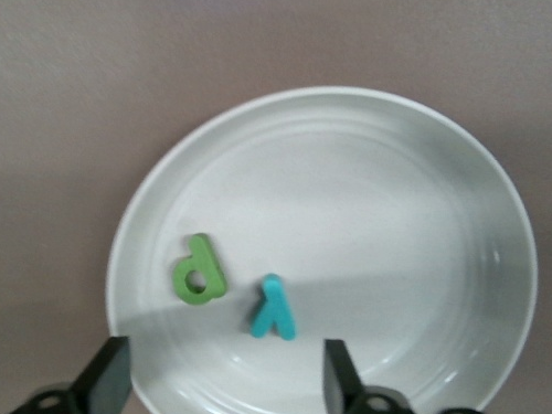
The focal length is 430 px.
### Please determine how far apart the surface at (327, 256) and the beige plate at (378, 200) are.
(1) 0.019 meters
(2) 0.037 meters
(2) 0.037 meters

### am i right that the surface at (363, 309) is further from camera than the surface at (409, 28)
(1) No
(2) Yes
(2) Yes

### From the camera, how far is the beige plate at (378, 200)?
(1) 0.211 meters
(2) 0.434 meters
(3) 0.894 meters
(1) 0.211 meters

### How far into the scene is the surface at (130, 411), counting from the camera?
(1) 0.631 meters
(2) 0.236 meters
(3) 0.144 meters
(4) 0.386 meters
(2) 0.236 meters

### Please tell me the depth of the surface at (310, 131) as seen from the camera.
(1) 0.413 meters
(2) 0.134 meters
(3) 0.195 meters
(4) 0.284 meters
(3) 0.195 meters

